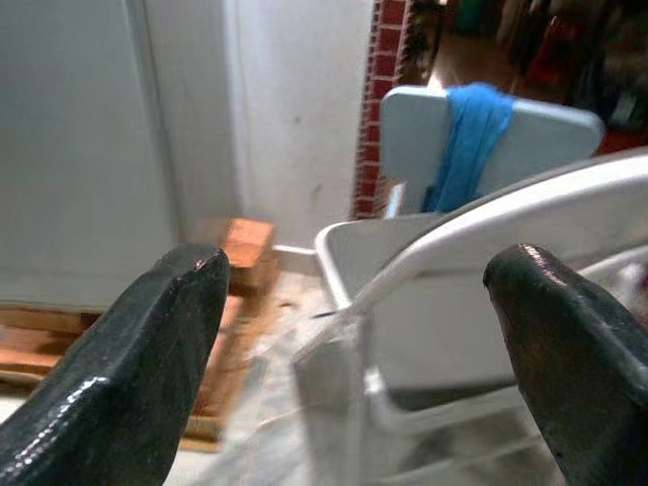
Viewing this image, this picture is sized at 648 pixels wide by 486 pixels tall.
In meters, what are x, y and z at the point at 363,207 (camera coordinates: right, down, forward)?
(0.112, -0.087, 1.075)

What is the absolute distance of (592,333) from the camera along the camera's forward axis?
0.066 meters

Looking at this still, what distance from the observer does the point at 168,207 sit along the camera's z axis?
673mm

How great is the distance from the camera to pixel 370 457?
56.4 cm

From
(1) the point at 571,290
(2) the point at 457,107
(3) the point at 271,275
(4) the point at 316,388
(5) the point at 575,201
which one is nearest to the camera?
(1) the point at 571,290

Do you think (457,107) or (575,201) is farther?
(457,107)

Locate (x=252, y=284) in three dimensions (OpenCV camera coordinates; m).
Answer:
(-0.171, 0.109, 1.021)

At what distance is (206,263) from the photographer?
0.279ft

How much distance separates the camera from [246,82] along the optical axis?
96.2 cm

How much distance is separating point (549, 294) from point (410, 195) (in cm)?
80.8

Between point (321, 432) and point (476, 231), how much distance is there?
73.6 cm

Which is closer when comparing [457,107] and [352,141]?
[457,107]

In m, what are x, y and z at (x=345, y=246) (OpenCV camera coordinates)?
(0.043, 0.011, 0.718)

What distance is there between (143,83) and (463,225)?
1.590 ft

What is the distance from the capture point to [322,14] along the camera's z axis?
0.864 metres

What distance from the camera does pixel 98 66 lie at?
1.778 feet

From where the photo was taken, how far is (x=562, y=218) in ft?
0.859

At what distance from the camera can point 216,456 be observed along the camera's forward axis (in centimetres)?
82.4

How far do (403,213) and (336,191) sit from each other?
24.0cm

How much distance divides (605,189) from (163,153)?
1.872ft

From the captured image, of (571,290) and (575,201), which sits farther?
(575,201)

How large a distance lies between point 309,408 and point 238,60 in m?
0.805

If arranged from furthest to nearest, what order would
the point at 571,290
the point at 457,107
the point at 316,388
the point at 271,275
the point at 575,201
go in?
the point at 271,275 > the point at 316,388 > the point at 457,107 > the point at 575,201 > the point at 571,290
